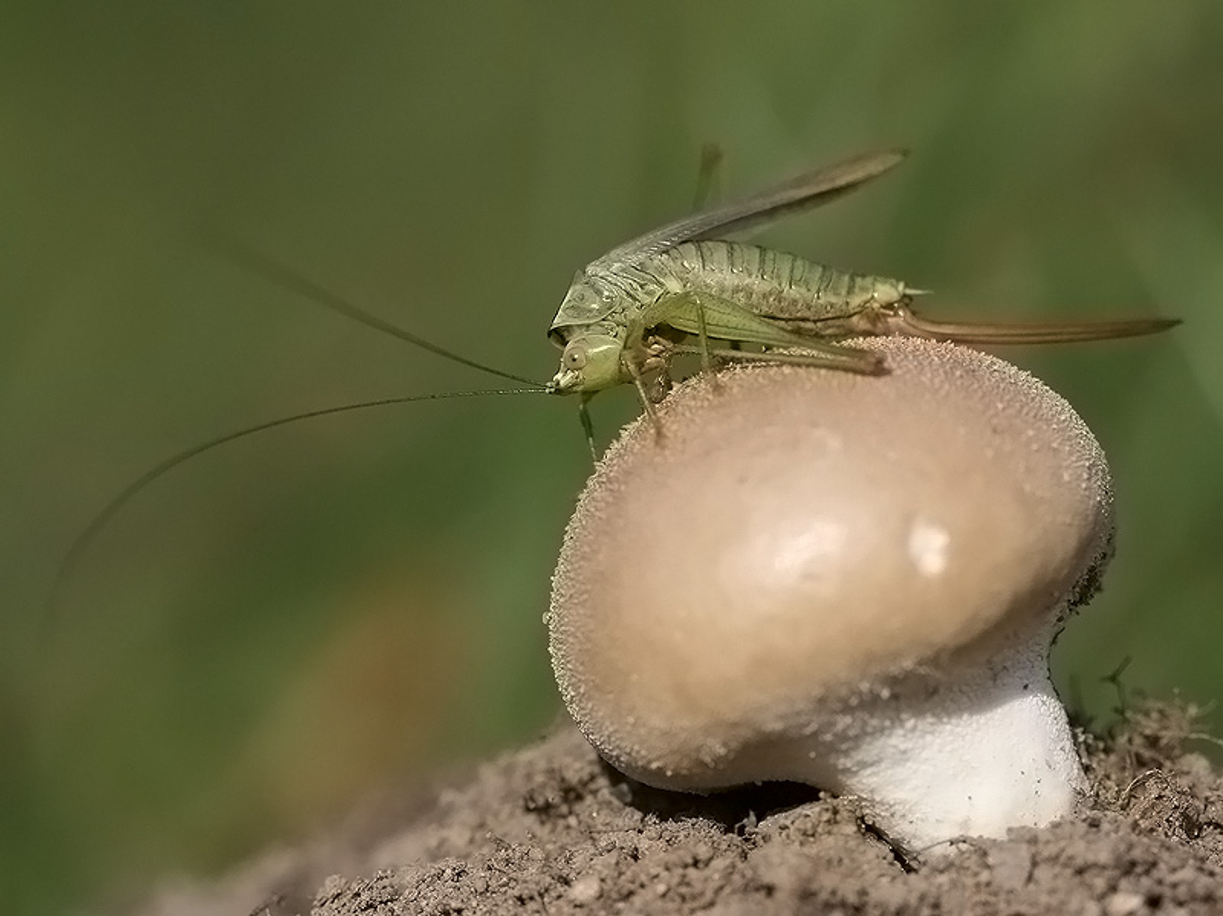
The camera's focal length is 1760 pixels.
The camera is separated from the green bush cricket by 9 cm.
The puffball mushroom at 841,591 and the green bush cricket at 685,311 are 2 cm apart.
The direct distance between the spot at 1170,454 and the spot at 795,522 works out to 7 cm.
